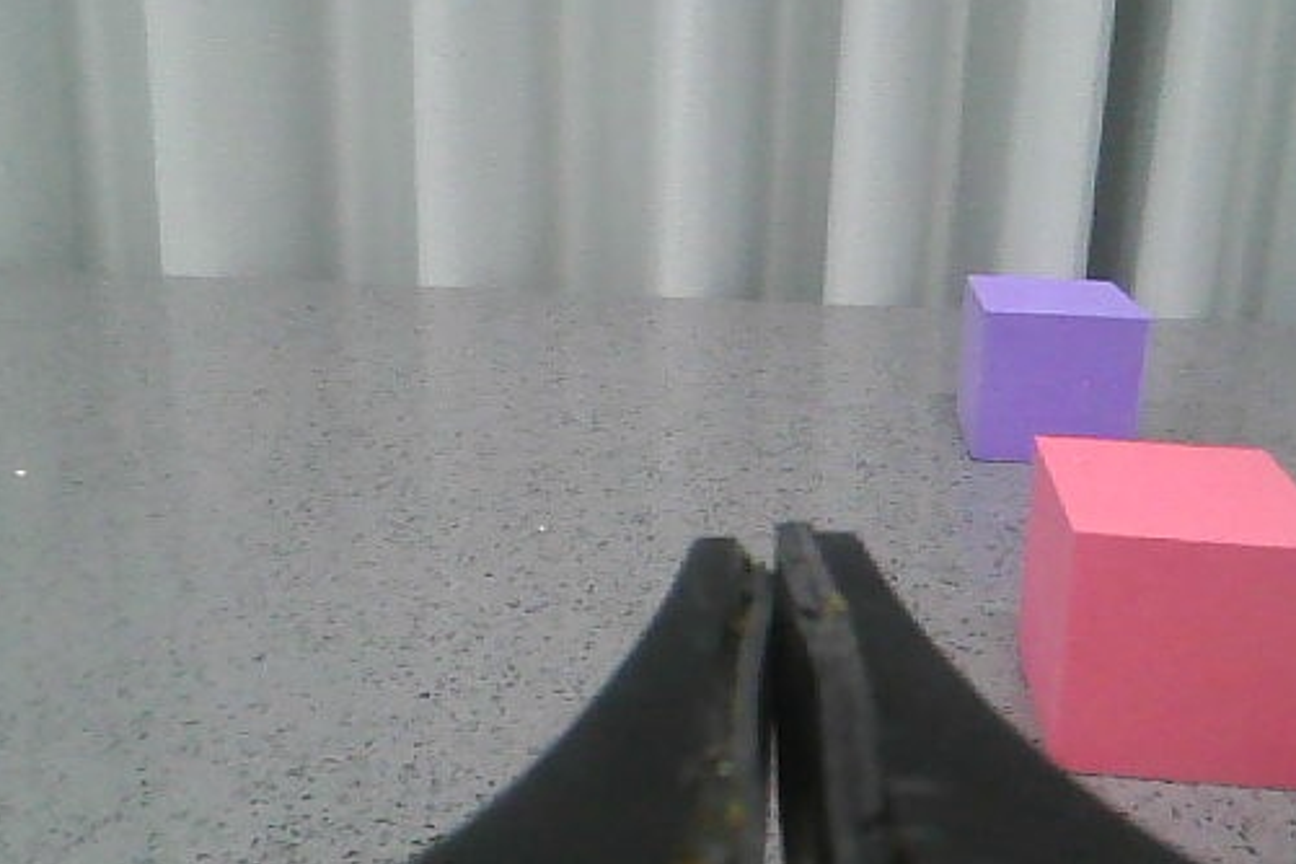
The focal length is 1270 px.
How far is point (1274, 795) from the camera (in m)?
0.29
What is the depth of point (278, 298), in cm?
68.9
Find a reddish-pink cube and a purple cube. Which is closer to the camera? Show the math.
Reddish-pink cube: pixel (1188, 570), depth: about 28.2 cm
Purple cube: pixel (1051, 347), depth: about 47.6 cm
Depths: 28.2 < 47.6
Answer: reddish-pink cube
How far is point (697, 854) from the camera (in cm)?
6.7
